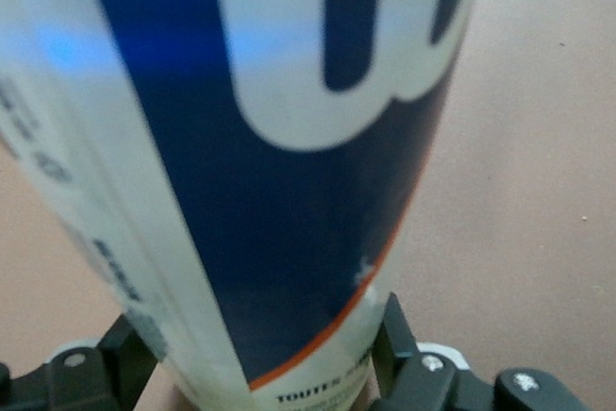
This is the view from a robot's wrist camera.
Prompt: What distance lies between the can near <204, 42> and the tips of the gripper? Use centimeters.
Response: 13.5

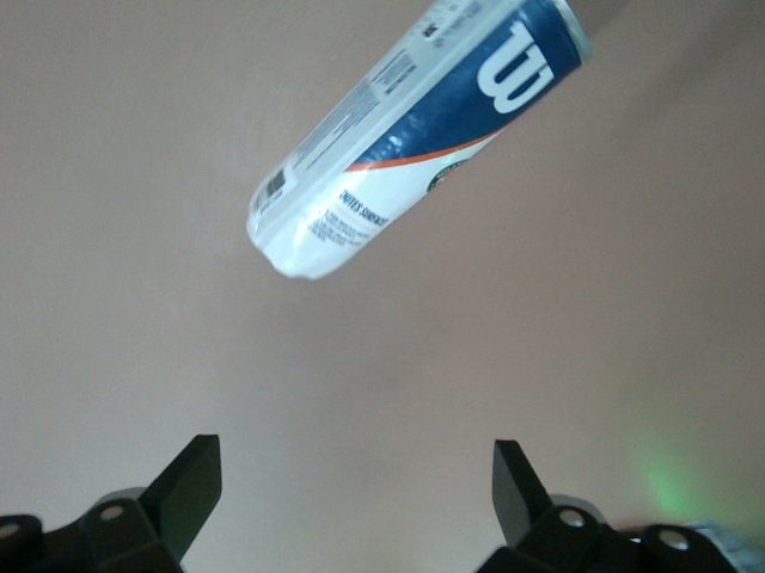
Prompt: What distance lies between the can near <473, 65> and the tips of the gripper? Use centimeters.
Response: 18.5

